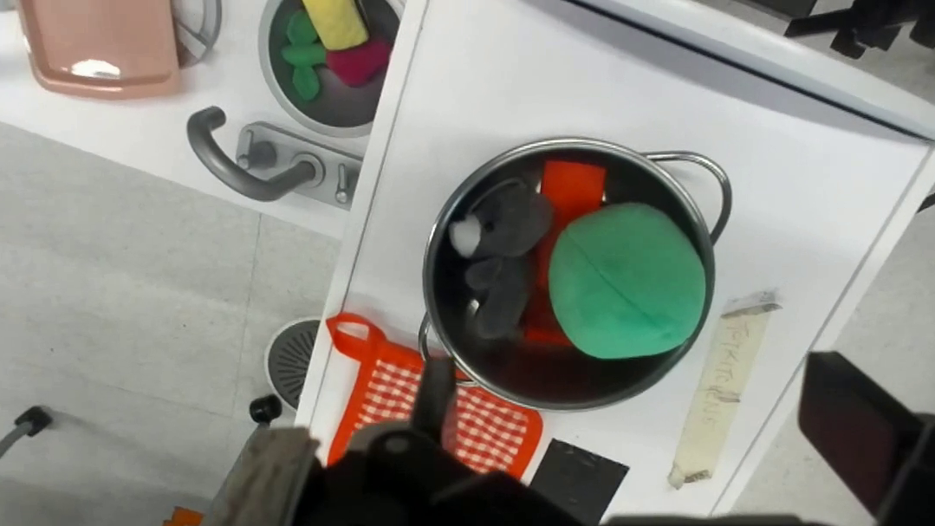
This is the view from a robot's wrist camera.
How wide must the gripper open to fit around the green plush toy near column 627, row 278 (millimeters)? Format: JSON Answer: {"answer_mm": 61}
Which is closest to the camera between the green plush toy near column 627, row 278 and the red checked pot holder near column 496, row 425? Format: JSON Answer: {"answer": "green plush toy"}
